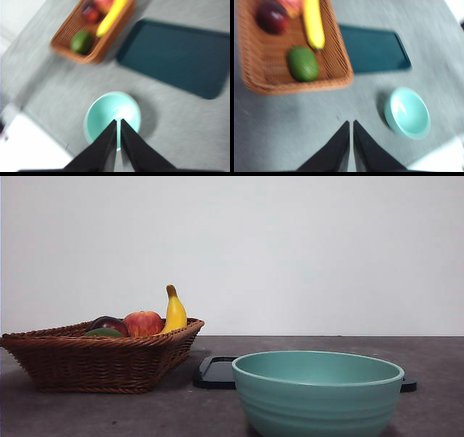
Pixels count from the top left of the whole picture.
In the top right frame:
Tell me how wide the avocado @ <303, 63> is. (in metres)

Best guess: 0.055 metres.

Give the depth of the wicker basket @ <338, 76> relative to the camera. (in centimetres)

It's about 36.3 centimetres away.

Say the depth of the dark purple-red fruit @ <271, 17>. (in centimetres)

Depth: 31.8 centimetres.

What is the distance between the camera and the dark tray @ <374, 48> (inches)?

20.1 inches or so.

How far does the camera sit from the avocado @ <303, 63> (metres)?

About 0.304 metres.

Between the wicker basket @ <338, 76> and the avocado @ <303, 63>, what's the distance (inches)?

About 3.4 inches apart.

